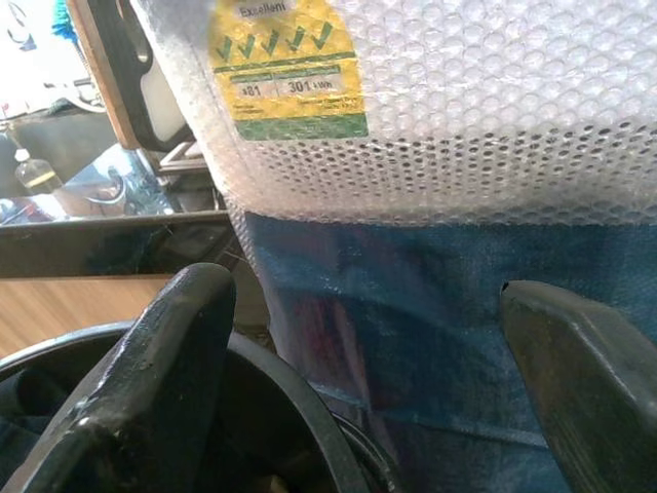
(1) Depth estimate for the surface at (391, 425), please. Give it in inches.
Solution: Maybe 15.6 in.
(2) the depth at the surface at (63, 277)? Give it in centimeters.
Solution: Estimated at 60.4 cm.
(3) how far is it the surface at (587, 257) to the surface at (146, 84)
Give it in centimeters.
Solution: 39.1 cm or so.
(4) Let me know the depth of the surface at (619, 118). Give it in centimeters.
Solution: The surface at (619, 118) sits about 18.9 cm away.
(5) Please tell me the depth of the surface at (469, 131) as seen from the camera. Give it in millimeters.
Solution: It's 210 mm away.
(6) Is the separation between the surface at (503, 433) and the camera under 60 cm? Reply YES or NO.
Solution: YES
